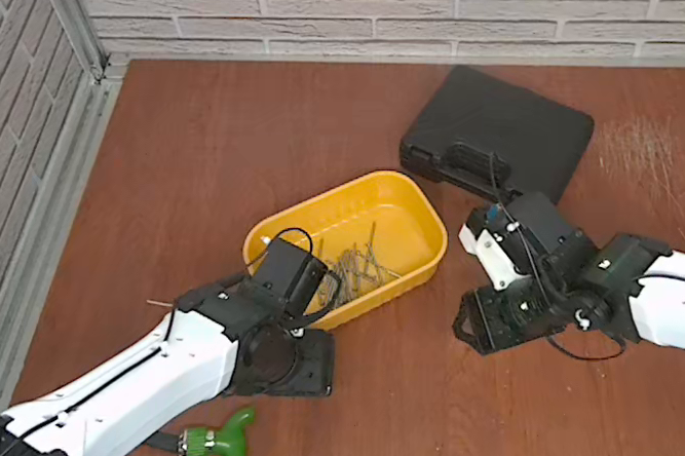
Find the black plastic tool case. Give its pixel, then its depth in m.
(489, 135), 1.076 m
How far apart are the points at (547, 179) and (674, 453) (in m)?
0.364
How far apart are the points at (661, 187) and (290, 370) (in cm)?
61.0
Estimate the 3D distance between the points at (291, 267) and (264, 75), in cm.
57.3
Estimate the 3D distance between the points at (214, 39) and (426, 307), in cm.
59.1
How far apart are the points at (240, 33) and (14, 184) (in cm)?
40.8
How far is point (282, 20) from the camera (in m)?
1.211
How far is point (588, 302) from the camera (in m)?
0.612
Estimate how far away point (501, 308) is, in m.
0.755
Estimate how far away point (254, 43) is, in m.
1.244
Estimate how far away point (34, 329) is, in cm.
94.2
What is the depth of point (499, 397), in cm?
88.7
